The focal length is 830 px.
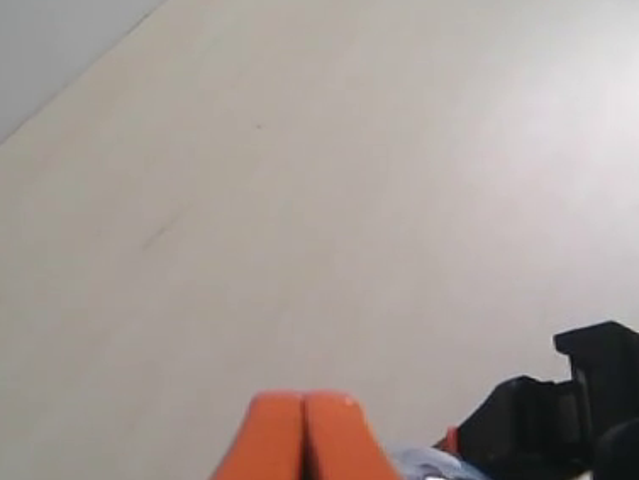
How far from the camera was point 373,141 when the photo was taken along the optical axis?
0.526m

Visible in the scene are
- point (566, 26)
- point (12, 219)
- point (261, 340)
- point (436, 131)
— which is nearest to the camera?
point (261, 340)

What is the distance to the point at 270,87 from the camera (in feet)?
1.827

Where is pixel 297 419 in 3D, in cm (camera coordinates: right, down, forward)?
(-0.3, 2.3, 10.7)

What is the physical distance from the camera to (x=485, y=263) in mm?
467

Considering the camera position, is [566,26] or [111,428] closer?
[111,428]

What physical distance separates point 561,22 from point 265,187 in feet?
0.859

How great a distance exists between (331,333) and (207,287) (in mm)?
73

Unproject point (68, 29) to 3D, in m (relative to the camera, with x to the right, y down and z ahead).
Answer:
(-0.176, -0.147, 0.585)

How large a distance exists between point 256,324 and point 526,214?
0.172 metres

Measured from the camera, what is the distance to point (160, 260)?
466 millimetres

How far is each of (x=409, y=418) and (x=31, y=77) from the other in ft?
1.146

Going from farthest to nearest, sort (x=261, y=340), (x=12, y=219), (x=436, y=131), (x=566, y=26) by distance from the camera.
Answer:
(x=566, y=26)
(x=436, y=131)
(x=12, y=219)
(x=261, y=340)

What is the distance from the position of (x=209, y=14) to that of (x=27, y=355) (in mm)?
292

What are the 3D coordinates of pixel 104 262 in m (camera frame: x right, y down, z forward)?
(-0.121, 0.012, 0.465)

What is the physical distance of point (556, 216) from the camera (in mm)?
490

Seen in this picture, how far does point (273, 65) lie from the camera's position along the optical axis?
57.0 centimetres

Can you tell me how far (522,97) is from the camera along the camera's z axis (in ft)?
1.818

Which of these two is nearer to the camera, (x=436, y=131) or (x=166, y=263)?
(x=166, y=263)

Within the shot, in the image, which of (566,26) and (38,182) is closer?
(38,182)

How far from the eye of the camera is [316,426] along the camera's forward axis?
0.343 ft

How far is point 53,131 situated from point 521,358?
318 millimetres

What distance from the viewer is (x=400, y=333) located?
437mm
